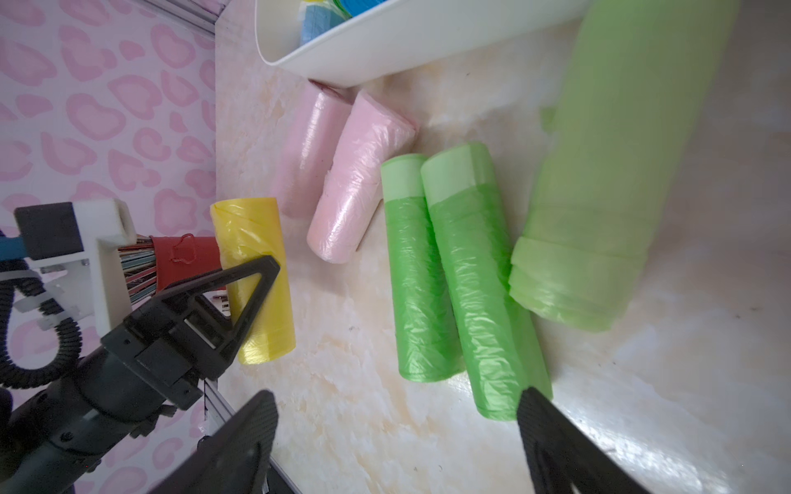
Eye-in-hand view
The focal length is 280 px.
> Compute the lateral displacement of the longer bright green roll near (649, 48) from the center of the fingertips. Give it in m. Round it. Leave out the unit. Count left as positive.
-0.10
> Along the gripper's forward direction, how far do the fingertips have left to the longer bright green roll near (649, 48)? Give it in m. Round it. Leave out the unit.
0.06
